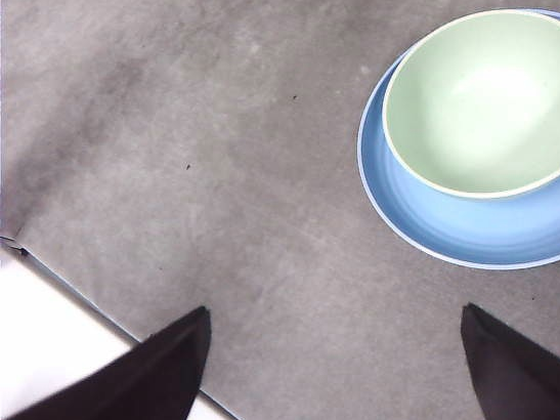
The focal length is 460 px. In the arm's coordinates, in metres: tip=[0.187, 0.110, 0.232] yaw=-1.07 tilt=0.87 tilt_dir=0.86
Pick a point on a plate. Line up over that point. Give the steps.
Plate: pixel (532, 233)
Where the gripper would land: (457, 380)
Offset right in the picture ≈ 0.060 m
Offset up in the picture ≈ 0.094 m
Picture right, in the arm's axes = (cos(yaw), sin(yaw)) = (cos(-1.07), sin(-1.07)) = (0.480, -0.877)
Picture up, in the arm's axes = (-sin(yaw), cos(yaw)) = (0.877, 0.480)
Move = offset right × picture right + offset up × picture up = 0.060 × (0.480, -0.877) + 0.094 × (0.877, 0.480) = (0.111, -0.007) m
Target = tip + move = (0.187, 0.110) + (0.111, -0.007) = (0.298, 0.103) m
Length of the move = √(0.111² + (-0.007)²) = 0.111 m
Already lined up (within 0.02 m)? 0.111 ≥ 0.02, so no
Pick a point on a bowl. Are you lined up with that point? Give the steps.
Bowl: pixel (491, 102)
Where the gripper would land: (457, 380)
Offset right in the picture ≈ 0.047 m
Offset up in the picture ≈ 0.203 m
Picture right, in the arm's axes = (cos(yaw), sin(yaw)) = (cos(-1.07), sin(-1.07)) = (0.480, -0.877)
Picture up, in the arm's axes = (-sin(yaw), cos(yaw)) = (0.877, 0.480)
Move = offset right × picture right + offset up × picture up = 0.047 × (0.480, -0.877) + 0.203 × (0.877, 0.480) = (0.201, 0.056) m
Target = tip + move = (0.187, 0.110) + (0.201, 0.056) = (0.388, 0.166) m
Length of the move = √(0.201² + 0.056²) = 0.209 m
Lined up (within 0.02 m)? 0.209 ≥ 0.02, so no
